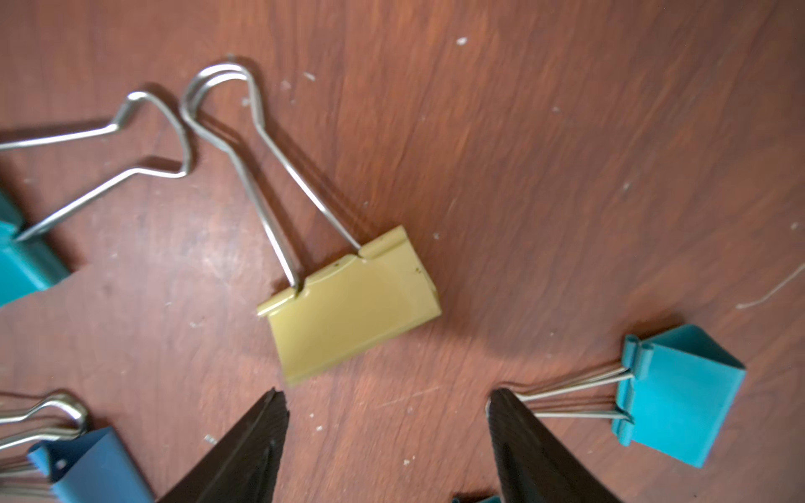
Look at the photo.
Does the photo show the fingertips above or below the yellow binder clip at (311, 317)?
In the photo, the fingertips are below the yellow binder clip at (311, 317).
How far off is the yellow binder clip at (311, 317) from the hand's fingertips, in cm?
Distance is 4.0 centimetres.
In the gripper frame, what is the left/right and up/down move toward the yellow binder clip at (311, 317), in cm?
Go 2.5 centimetres to the left and 3.1 centimetres up.
